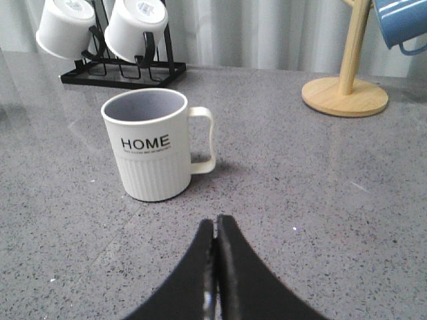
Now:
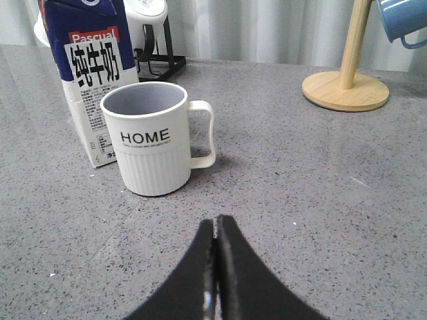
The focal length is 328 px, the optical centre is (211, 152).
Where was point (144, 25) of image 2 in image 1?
[145, 33]
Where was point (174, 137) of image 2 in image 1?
[174, 142]
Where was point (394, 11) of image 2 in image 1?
[392, 19]
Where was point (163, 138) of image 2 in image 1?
[163, 144]
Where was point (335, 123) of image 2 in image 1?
[335, 128]
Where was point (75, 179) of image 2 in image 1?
[75, 184]
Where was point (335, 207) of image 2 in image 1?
[335, 212]
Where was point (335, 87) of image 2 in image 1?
[335, 93]
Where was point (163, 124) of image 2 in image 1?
[164, 130]
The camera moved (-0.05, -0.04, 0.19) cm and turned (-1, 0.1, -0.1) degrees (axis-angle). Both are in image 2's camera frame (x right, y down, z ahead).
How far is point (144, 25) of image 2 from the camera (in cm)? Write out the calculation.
Same point in image 1: (145, 33)
Lens distortion: small
Without the rotation = (145, 33) rotated by (1, -0.1, 0.1) degrees = (144, 26)
Disparity in y = 26 − 25 = 1 px, too small to triangulate
Depth ≈ 52.0 cm
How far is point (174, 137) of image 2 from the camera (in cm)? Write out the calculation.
Same point in image 1: (174, 142)
Lens distortion: small
Without the rotation = (174, 142) rotated by (1, -0.1, 0.1) degrees = (173, 136)
Disparity in x = 173 − 174 = -1 px, too small to triangulate
Depth ≈ 31.0 cm
